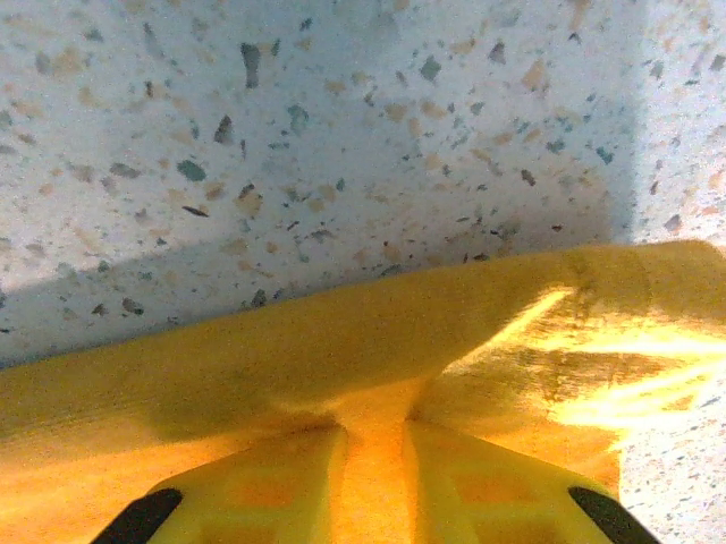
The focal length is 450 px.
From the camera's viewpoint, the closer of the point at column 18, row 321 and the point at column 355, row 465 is the point at column 18, row 321.
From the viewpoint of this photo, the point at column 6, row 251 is 59 mm away.
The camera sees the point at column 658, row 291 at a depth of 72 mm.
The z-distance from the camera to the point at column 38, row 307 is 64 mm.
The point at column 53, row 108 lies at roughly 51 mm from the camera.
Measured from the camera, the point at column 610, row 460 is 103 mm away.
